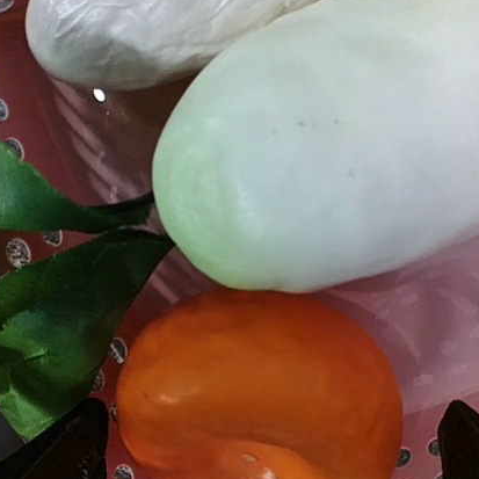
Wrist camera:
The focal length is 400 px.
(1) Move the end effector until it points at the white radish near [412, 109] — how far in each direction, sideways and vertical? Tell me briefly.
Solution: Jog 2.1 centimetres to the right and 7.9 centimetres up.
